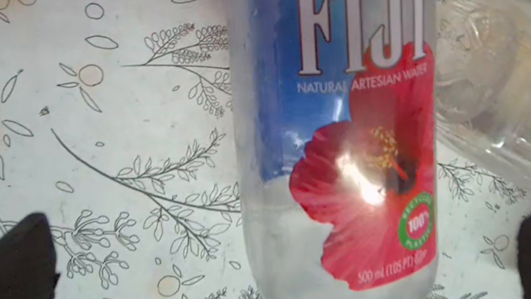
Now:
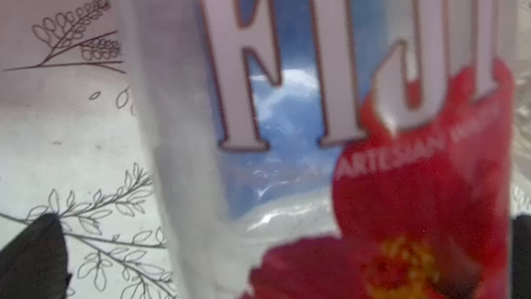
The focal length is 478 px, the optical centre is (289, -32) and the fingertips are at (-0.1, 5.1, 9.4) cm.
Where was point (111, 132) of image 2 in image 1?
[183, 115]
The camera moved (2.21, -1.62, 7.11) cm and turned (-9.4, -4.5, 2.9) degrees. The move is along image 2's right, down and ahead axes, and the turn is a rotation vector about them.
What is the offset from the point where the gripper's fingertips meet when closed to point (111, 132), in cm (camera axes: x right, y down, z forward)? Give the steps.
In image 1: (183, 115)
Lens distortion: small
Corrected for the turn = (183, 115) rotated by (9.4, 4.5, -2.9) degrees = (230, 35)
Parallax in x = 230 - 111 = 119 px
Pixels from centre = 230 - 289 = -59 px
Depth = (focal length × move right - pixels from centre × move ahead) / parallax = (478 × 2.21 - (-59) × 7.11) / 119 = (1056.38 - (-419.49)) / 119 = 1475.87 / 119 = 12.4 cm
Right of the camera ≈ -4.6 cm
Down from the camera ≈ 3.9 cm
From the fingertips = (right, down, depth) - fingertips = (-4.6, 3.9, 12.4) - (-0.1, 5.1, 9.4) = (-4.5, -1.2, 3.0) cm
Between the fingers? no
